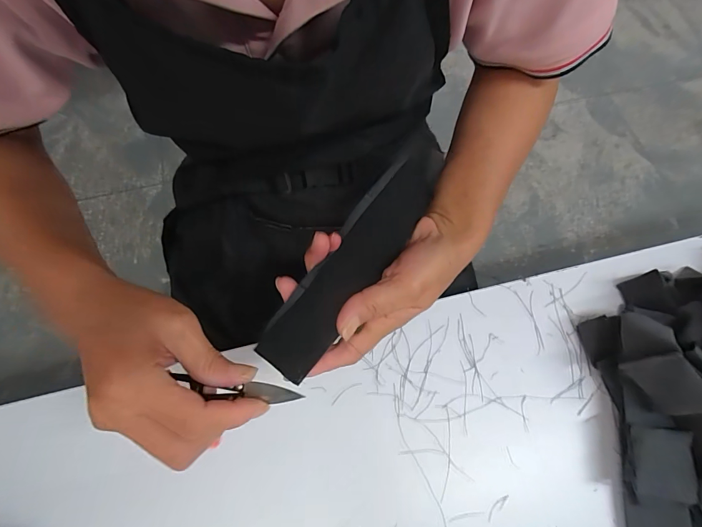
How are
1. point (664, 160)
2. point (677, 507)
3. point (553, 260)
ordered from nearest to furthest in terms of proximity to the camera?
point (677, 507), point (553, 260), point (664, 160)

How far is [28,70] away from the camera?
0.765 feet

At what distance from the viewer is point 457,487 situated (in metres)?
0.315

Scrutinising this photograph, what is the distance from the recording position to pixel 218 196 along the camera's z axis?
0.393 m

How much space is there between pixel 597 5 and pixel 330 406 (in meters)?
0.367

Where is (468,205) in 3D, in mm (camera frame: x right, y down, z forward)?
(86, -43, 271)

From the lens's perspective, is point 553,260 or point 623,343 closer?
point 623,343

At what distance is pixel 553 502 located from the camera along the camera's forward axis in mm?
313

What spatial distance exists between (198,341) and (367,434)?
7.64 inches

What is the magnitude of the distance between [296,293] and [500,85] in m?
0.236

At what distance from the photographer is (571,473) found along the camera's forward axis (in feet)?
1.057

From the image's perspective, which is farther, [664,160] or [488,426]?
[664,160]

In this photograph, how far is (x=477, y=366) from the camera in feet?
1.161

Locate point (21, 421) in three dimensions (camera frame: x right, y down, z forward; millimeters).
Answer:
(-297, 143, 334)

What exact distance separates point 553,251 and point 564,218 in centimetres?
18.7

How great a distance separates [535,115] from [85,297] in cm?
34.4

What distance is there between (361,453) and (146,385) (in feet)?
0.699

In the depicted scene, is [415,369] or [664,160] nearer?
[415,369]

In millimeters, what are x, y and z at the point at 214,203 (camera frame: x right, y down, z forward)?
(-147, -65, 399)

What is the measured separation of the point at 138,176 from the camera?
4.461ft

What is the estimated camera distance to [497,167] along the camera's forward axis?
0.944ft

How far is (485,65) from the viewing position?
12.53 inches

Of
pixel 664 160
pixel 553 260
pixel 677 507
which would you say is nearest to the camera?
pixel 677 507
